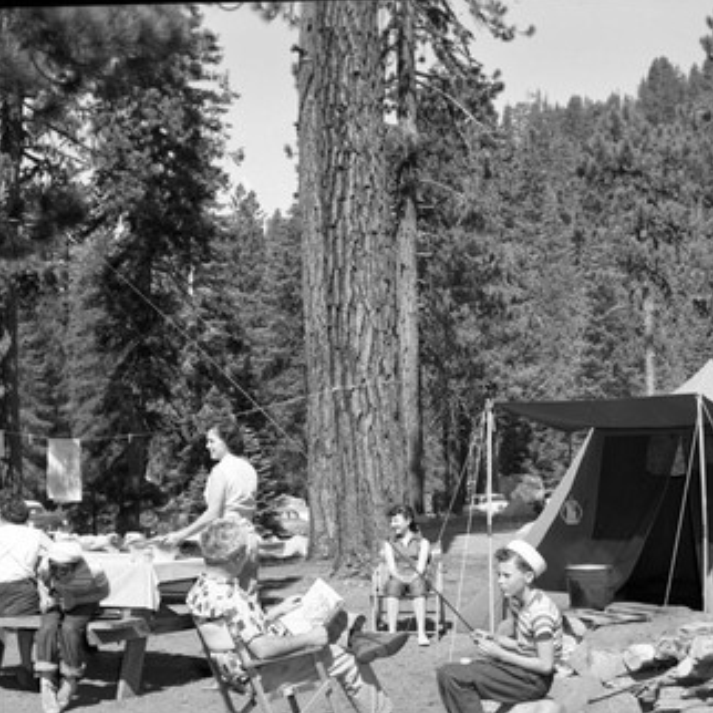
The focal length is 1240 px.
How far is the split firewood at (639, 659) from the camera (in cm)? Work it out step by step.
Edges: (622, 657), (655, 657)
Real span ≈ 16.2 cm
Span in the image = 655 − 622 = 33 px
Depth = focal length × real span ÷ span in the image = 1240 × 16.2 ÷ 33 = 608.7 cm
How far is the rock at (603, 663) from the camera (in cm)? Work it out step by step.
Edges: (575, 658), (626, 670)
Real span ≈ 25.9 cm
Span in the image = √((626 − 575)² + (670 − 658)²) = 52 px
Depth = focal length × real span ÷ span in the image = 1240 × 25.9 ÷ 52 = 617.6 cm
